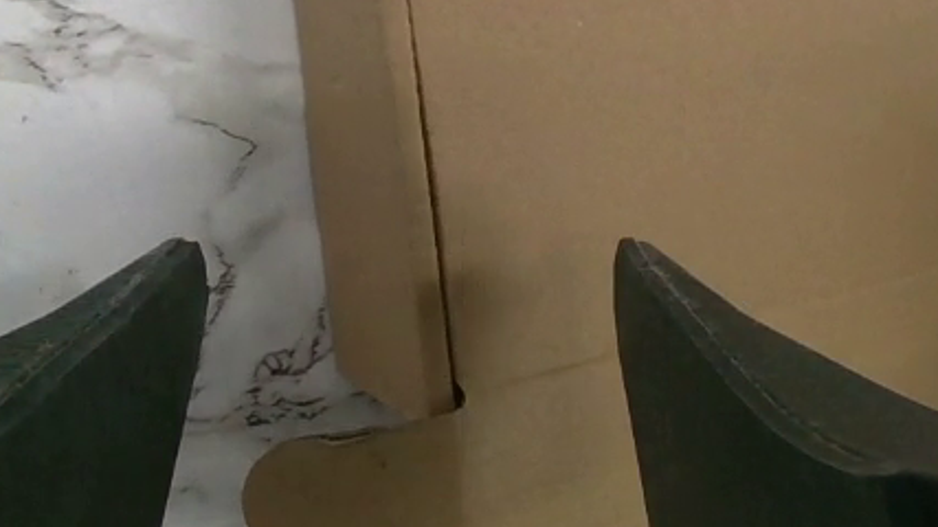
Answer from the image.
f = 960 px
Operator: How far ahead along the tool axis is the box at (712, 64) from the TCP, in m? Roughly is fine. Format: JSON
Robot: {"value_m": 0.05}
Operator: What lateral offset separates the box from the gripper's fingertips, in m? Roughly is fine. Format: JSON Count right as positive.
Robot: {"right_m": 0.06}
